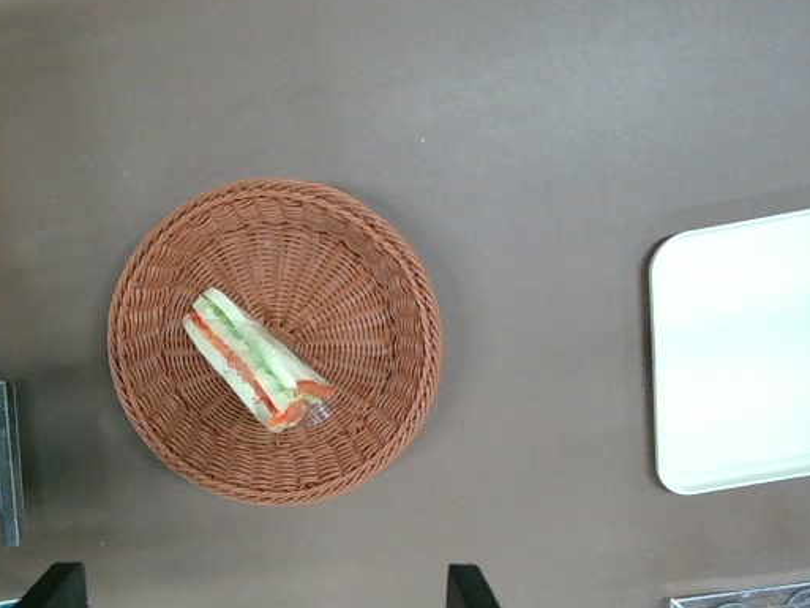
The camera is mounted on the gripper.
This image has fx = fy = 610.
In the gripper's own coordinates, how far up or down is the wrapped sandwich from its approach axis? I need it in mm. A rough figure will do. Number only. Use signs: + is down.
Answer:
-8
How far ahead along the tool axis is the wicker basket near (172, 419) from the TCP? I need it in mm. A rough figure will do. Number only.
Answer:
416
How far must I translate sideways so my jaws align with the wicker basket? I need it in mm. A rough figure will do. Number only. Positive means right.
Answer:
-122
How much lateral travel brings the tool tip in line with the wrapped sandwich? I need it in mm. A rough figure will do. Number only. Positive means right.
Answer:
-38
Along the approach axis only, how far from the fingertips to the wrapped sandwich? I need it in mm. A rough figure will do. Number only.
Answer:
343
